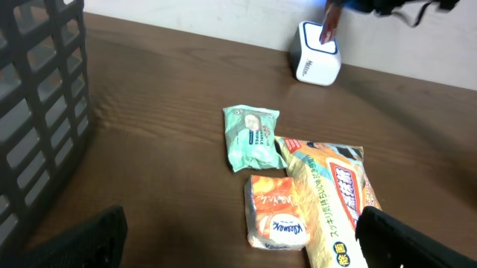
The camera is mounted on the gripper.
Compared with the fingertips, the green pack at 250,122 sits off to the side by 0.6 inches right.
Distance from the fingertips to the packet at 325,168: 7.4 inches.
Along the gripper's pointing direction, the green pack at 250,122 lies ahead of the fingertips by 8.7 inches.
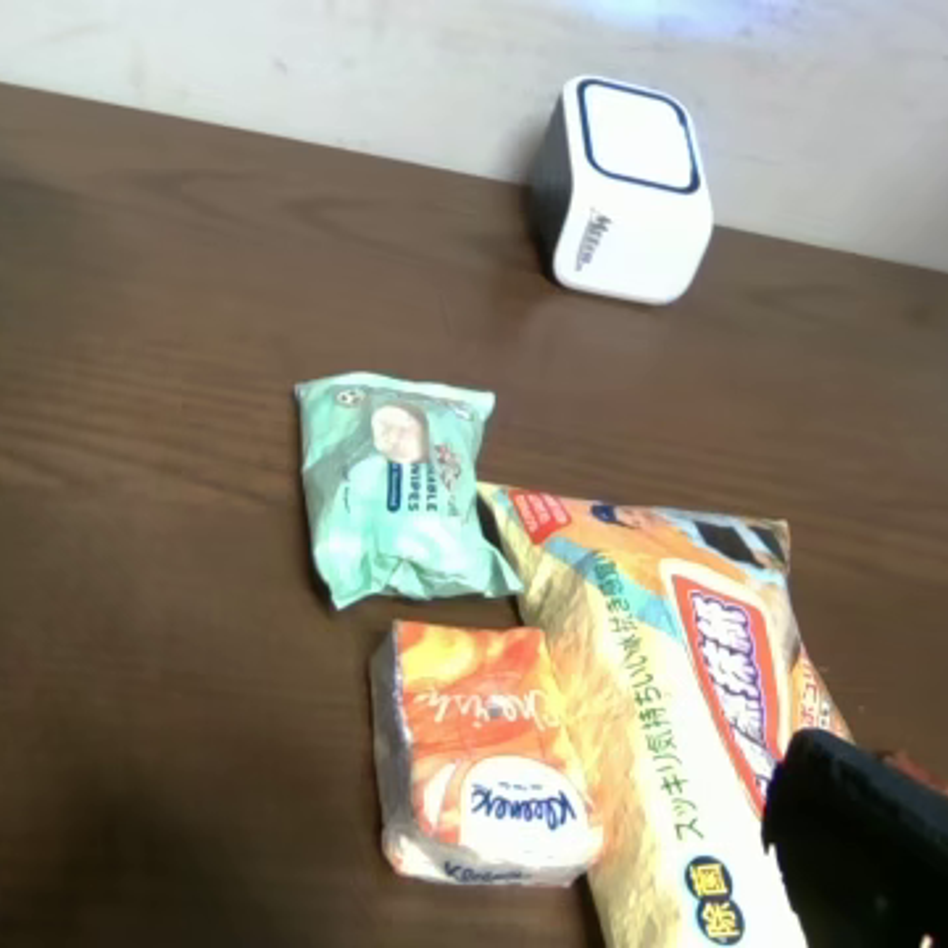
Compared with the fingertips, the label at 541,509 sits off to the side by 2.7 inches right.
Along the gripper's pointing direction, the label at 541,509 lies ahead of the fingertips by 8.2 inches.
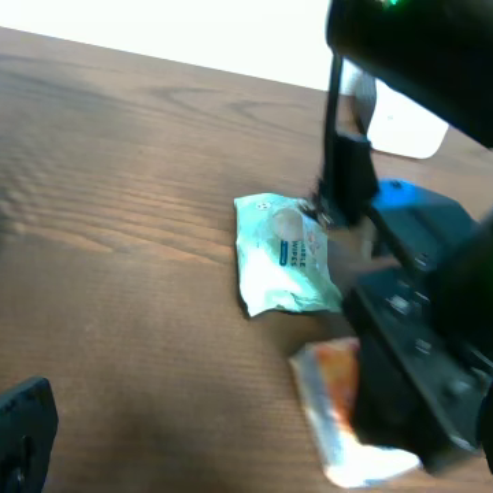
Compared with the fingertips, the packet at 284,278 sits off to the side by 0.5 inches right.
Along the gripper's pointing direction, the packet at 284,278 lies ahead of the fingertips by 7.4 inches.
